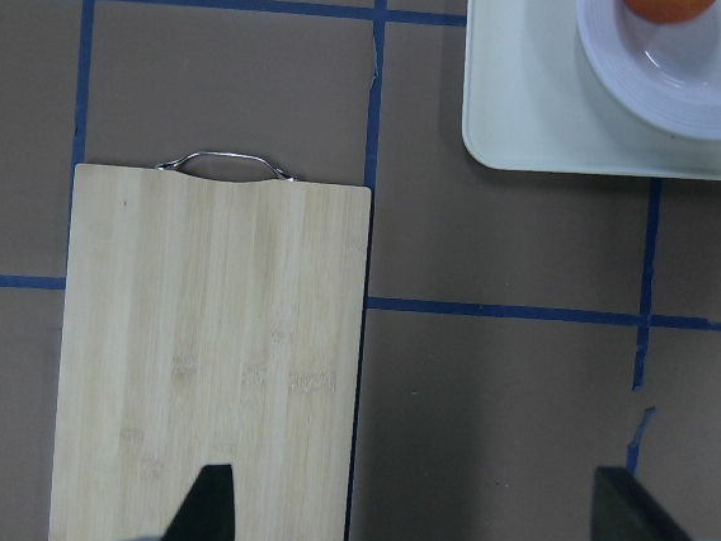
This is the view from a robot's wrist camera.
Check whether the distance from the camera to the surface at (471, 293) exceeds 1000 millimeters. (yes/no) No.
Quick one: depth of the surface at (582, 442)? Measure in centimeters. 49.2 centimeters.
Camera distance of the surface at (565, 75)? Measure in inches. 19.4 inches.
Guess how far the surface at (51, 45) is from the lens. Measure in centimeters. 48.5 centimeters.
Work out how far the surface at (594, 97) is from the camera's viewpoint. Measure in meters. 0.494 meters.
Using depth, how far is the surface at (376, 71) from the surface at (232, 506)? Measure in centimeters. 41.3 centimeters.
